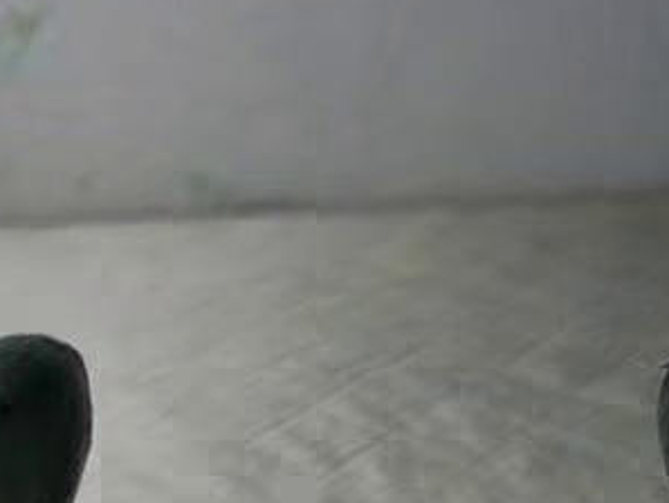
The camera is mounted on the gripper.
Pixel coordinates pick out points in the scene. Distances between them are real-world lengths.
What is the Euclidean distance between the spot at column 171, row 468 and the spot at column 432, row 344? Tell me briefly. Roughly 34.5 centimeters in a straight line.
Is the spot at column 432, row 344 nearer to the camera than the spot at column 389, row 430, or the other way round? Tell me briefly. The spot at column 389, row 430, I think.
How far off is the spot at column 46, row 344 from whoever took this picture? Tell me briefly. Roughly 9.6 centimeters.
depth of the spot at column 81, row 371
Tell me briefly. Somewhere near 10.6 centimeters.
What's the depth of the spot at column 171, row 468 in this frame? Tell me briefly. It's roughly 80.9 centimeters from the lens.
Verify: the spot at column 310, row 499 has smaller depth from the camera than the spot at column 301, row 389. Yes
